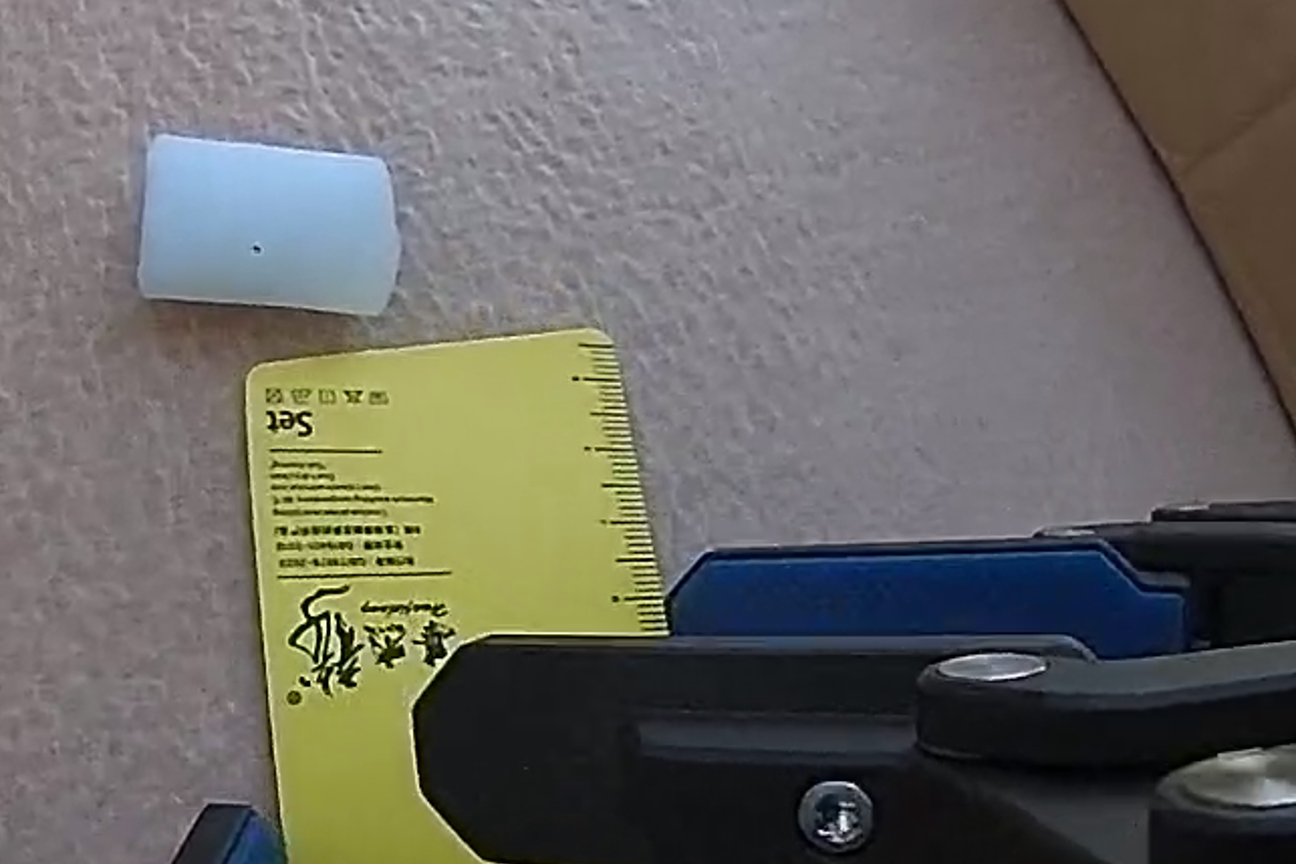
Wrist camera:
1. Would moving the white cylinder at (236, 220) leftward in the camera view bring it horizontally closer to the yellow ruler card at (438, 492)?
No
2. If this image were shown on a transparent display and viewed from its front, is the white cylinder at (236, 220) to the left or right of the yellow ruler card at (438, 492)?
Left
